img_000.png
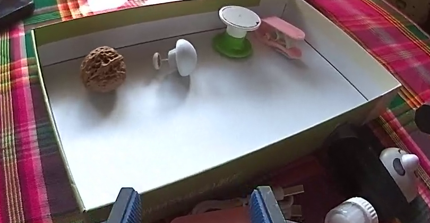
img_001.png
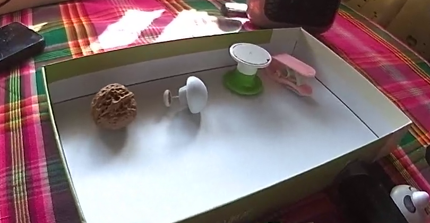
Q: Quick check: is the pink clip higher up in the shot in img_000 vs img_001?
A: Yes
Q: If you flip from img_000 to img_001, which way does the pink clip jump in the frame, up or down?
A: Down
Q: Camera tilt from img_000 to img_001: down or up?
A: Up
